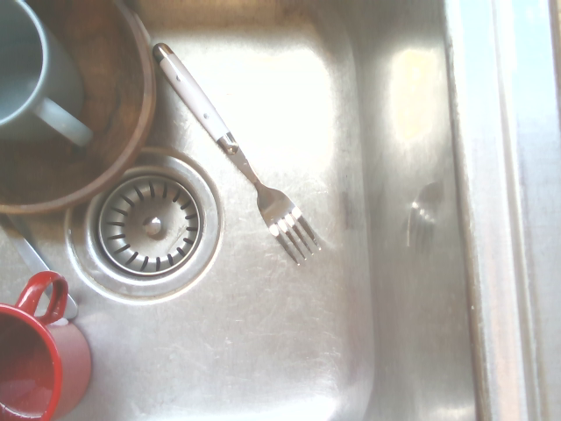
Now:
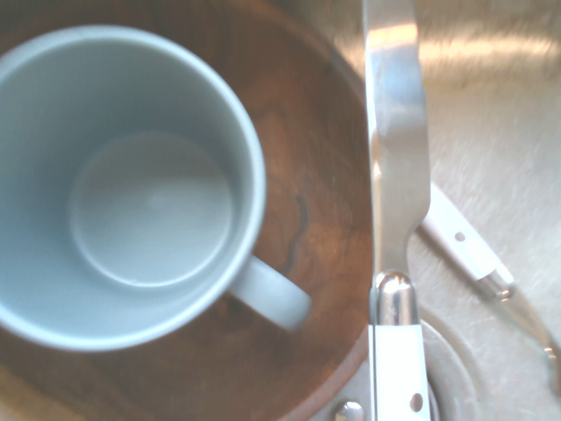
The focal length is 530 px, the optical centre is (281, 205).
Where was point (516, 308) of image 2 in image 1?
[244, 161]
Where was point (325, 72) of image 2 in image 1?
[118, 11]
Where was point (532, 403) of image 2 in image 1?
[248, 216]
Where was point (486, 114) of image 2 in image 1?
[238, 45]
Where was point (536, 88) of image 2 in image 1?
[271, 30]
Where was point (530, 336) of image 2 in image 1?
[251, 178]
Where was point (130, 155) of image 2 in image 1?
[11, 56]
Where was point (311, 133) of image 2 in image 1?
[121, 49]
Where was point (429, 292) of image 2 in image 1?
[194, 150]
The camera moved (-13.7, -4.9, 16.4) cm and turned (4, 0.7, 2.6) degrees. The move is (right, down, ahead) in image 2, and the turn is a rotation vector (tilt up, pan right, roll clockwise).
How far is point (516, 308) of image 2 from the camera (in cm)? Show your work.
Same point in image 1: (244, 161)
Lens distortion: small
Corrected for the turn = (244, 161) rotated by (-4, -0.7, -2.6) degrees = (237, 200)
Parallax in x = 237 - 516 = -279 px
Pixels from centre = 237 - 281 = -44 px
Depth = (focal length * move right - pixels from centre * move ahead) / parallax = (530 * (-13.7) - (-44) * 16.4) / (-279) = (-7261 - (-721.6)) / (-279) = -6539.4 / (-279) = 23.4 cm
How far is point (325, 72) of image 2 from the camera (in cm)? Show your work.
Same point in image 1: (118, 11)
Lens distortion: small
Corrected for the turn = (118, 11) rotated by (-4, -0.7, -2.6) degrees = (107, 59)
Parallax in x = 107 - 325 = -218 px
Pixels from centre = 107 - 281 = -174 px
Depth = (focal length * move right - pixels from centre * move ahead) / parallax = (530 * (-13.7) - (-174) * 16.4) / (-218) = (-7261 - (-2853.6)) / (-218) = -4407.4 / (-218) = 20.2 cm
